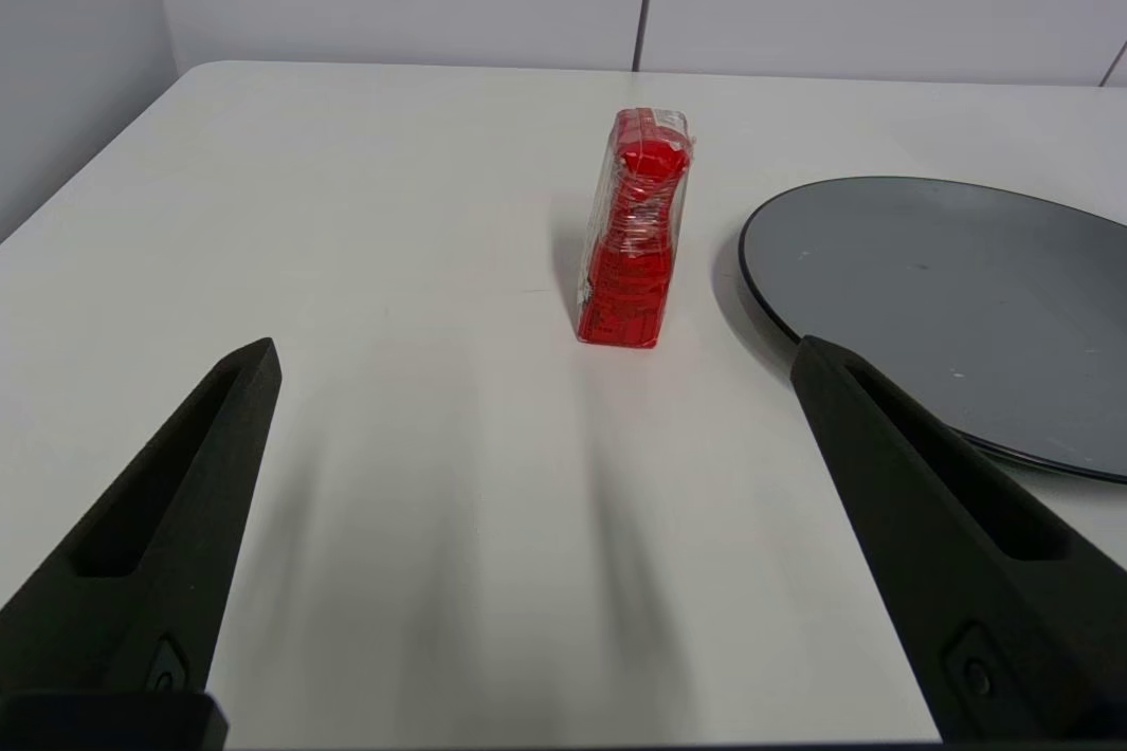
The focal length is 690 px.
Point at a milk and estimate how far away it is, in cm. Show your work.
Position in the image: (634, 227)
Edge pixels: (611, 345), (656, 108)
Size in pixels = √((656 - 611)² + (345 - 108)²) = 241 px
True size ≈ 9.6 cm
Distance = focal length · true size / size in pixels = 690 · 9.6 / 241 = 27.5 cm
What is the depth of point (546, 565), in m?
0.214
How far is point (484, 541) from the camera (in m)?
0.219
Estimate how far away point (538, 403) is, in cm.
26.9
